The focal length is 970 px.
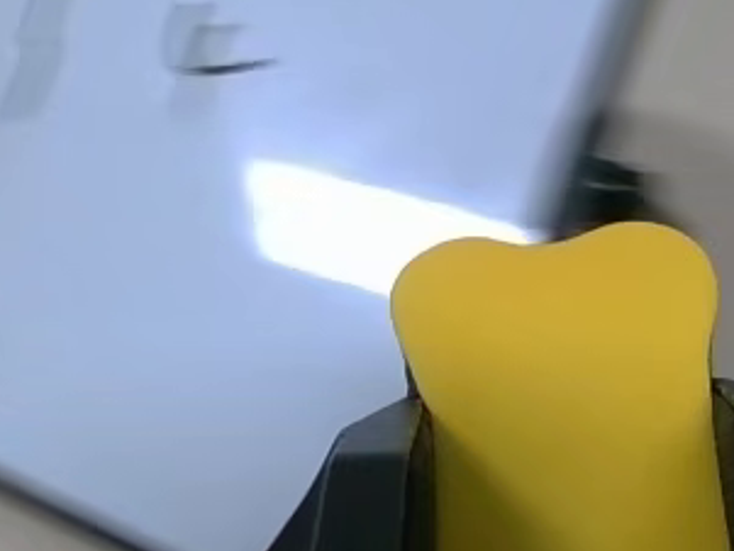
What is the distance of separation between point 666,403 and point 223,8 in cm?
17.8

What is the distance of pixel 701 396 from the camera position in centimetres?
9.0

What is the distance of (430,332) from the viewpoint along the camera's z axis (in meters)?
0.097

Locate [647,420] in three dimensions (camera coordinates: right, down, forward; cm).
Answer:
(2.7, 1.4, 9.0)

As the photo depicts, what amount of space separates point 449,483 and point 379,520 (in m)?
0.022

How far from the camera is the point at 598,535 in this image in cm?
8.6

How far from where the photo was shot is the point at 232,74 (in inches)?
9.12

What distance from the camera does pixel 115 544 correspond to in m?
0.230

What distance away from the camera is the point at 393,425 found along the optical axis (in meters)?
0.087

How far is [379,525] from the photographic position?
6.9 cm

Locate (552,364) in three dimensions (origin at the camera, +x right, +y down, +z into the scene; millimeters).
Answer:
(18, 9, 93)

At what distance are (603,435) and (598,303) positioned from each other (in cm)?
1.4

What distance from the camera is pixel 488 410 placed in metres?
0.092

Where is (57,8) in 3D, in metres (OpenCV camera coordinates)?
(-0.079, -0.069, 0.263)

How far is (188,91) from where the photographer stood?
0.237m
